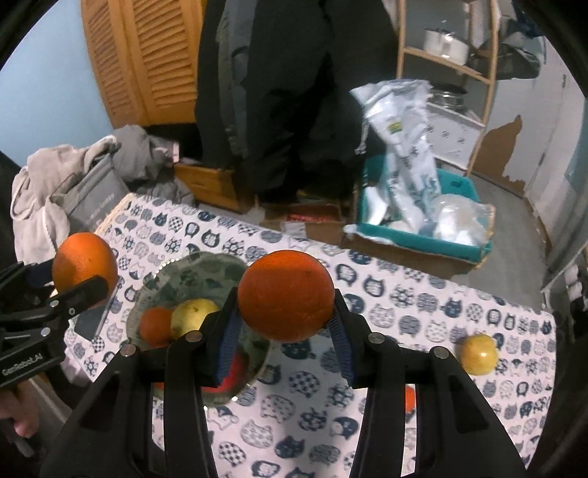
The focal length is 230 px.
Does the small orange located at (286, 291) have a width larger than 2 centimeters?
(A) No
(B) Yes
B

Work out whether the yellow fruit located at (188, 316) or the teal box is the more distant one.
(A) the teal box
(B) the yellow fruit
A

